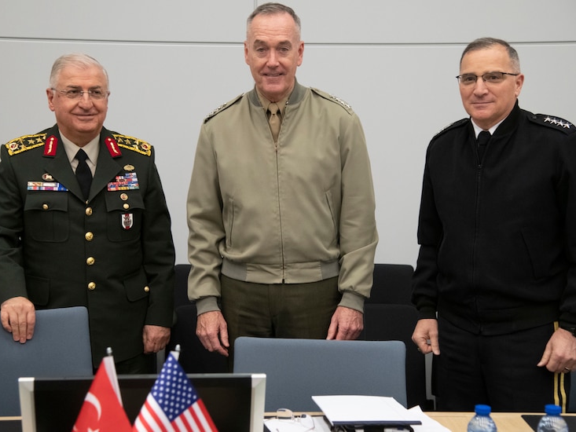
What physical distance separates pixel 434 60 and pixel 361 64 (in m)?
0.42

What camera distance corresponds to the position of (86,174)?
2663 mm

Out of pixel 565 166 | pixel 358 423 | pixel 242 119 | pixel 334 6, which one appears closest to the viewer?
pixel 358 423

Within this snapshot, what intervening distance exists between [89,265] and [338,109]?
1.07 meters

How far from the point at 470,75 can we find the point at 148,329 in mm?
1479

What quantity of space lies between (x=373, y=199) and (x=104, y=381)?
1.52 meters

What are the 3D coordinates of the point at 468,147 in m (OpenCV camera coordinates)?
(0.61, -0.23, 2.41)

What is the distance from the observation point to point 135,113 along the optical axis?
413 cm

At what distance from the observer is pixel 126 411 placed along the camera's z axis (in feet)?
4.71

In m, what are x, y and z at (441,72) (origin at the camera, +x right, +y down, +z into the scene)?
(0.89, -0.83, 4.12)

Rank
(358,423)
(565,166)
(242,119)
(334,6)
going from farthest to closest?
1. (334,6)
2. (242,119)
3. (565,166)
4. (358,423)

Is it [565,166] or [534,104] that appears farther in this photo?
[534,104]

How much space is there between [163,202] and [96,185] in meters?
0.27

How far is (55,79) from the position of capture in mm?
2618

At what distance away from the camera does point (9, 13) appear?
405 centimetres

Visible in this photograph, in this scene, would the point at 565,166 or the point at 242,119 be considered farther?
the point at 242,119

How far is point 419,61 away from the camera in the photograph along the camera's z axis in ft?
13.5

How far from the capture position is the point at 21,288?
2488 mm

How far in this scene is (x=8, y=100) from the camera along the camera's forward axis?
4.09 metres

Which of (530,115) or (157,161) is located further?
(157,161)

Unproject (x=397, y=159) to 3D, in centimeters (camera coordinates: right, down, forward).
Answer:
(65, -33, 421)

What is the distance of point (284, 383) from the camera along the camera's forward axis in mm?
2206

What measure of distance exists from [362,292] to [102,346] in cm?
98
